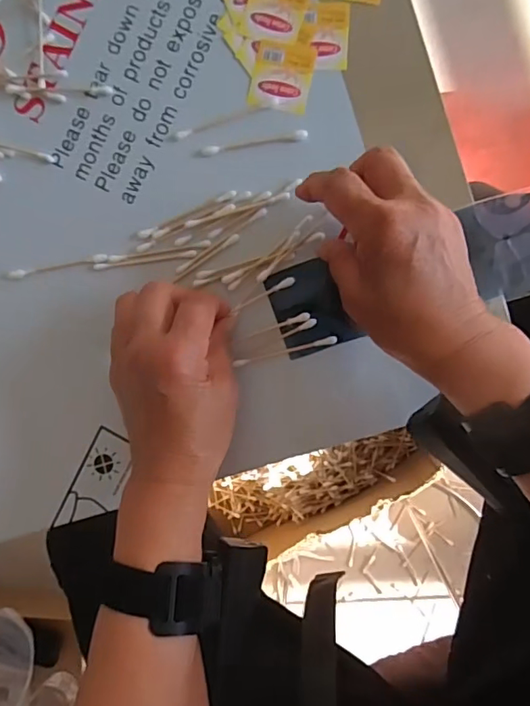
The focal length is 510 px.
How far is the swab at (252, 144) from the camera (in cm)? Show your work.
Endpoints: (195, 154), (308, 134)
Actual size ≈ 7.7 cm
Size in pixels = √((308 - 195)² + (154 - 134)²) = 115 px
Distance = focal length · actual size / size in pixels = 510 · 7.7 / 115 = 34.1 cm
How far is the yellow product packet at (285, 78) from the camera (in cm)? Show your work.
Endpoints: (297, 43), (284, 111)
Actual size ≈ 4.7 cm
Size in pixels = √((297 - 284)² + (111 - 43)²) = 69 px
Distance = focal length · actual size / size in pixels = 510 · 4.7 / 69 = 34.7 cm
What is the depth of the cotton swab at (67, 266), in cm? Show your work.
Endpoints: (3, 278), (109, 257)
Actual size ≈ 7.6 cm
Size in pixels = √((109 - 3)² + (278 - 257)²) = 108 px
Distance = focal length · actual size / size in pixels = 510 · 7.6 / 108 = 35.9 cm
